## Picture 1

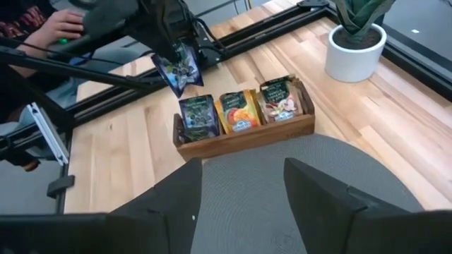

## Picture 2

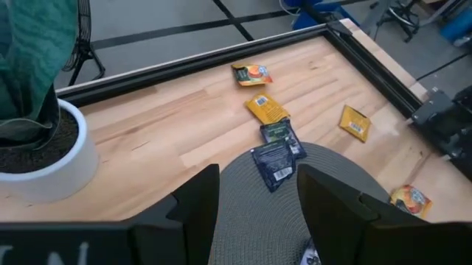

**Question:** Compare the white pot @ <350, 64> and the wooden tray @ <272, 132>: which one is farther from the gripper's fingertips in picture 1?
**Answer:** The white pot.

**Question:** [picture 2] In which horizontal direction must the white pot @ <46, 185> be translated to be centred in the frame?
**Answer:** Right.

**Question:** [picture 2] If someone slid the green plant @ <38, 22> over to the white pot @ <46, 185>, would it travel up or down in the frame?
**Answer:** Down.

